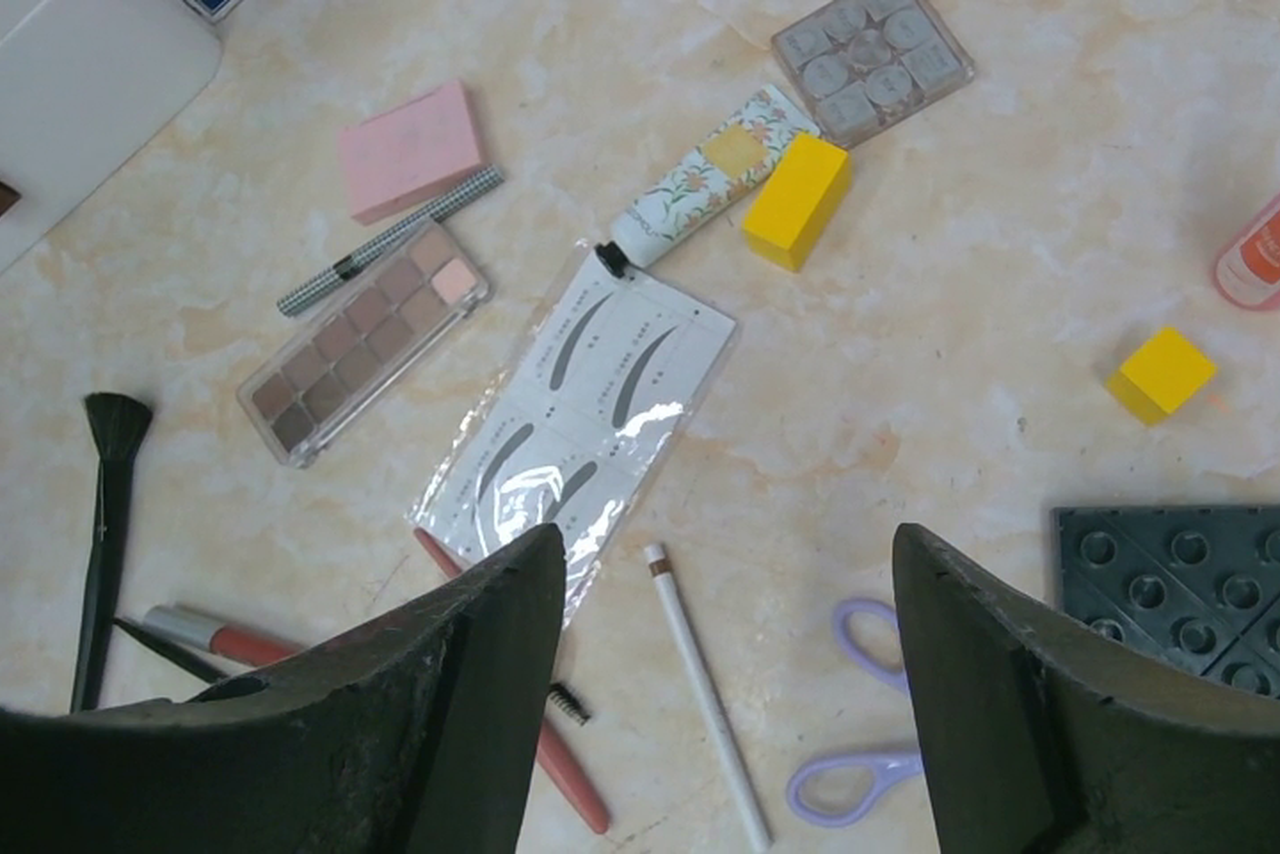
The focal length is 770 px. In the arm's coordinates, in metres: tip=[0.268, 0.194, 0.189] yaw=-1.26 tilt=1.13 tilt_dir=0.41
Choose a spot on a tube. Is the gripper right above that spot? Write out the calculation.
Tube: at (724, 168)
Going straight down, the gripper lands at: (817, 587)
Offset right in the picture ≈ -0.037 m
Offset up in the picture ≈ 0.185 m
Picture right, in the arm's axes = (cos(yaw), sin(yaw)) = (cos(-1.26), sin(-1.26)) = (0.306, -0.952)
Picture up, in the arm's axes = (-sin(yaw), cos(yaw)) = (0.952, 0.306)
Move = offset right × picture right + offset up × picture up = -0.037 × (0.306, -0.952) + 0.185 × (0.952, 0.306) = (0.165, 0.092) m
New position = tip + move = (0.268, 0.194) + (0.165, 0.092) = (0.433, 0.286) m
Length of the move = √(0.165² + 0.092²) = 0.189 m
Lined up (within 0.02 m)? 0.189 ≥ 0.02, so no
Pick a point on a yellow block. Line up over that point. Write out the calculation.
Yellow block: at (793, 209)
Going straight down, the gripper lands at: (817, 587)
Offset right in the picture ≈ -0.004 m
Offset up in the picture ≈ 0.154 m
Picture right, in the arm's axes = (cos(yaw), sin(yaw)) = (cos(-1.26), sin(-1.26)) = (0.306, -0.952)
Picture up, in the arm's axes = (-sin(yaw), cos(yaw)) = (0.952, 0.306)
Move = offset right × picture right + offset up × picture up = -0.004 × (0.306, -0.952) + 0.154 × (0.952, 0.306) = (0.145, 0.051) m
New position = tip + move = (0.268, 0.194) + (0.145, 0.051) = (0.413, 0.245) m
Length of the move = √(0.145² + 0.051²) = 0.154 m
Lined up to begin with (within 0.02 m)? 0.154 ≥ 0.02, so no
